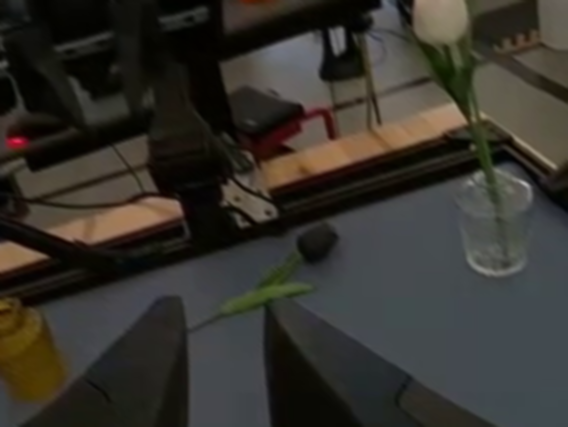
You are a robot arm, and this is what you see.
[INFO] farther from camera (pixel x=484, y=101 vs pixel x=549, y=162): Pixel x=484, y=101
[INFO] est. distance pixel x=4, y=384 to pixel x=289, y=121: 1773 millimeters
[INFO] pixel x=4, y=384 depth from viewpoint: 620 millimeters
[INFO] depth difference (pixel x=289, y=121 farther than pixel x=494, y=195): 1670 millimeters
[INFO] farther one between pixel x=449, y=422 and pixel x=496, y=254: Pixel x=496, y=254
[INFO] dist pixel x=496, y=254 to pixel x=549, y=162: 187 millimeters
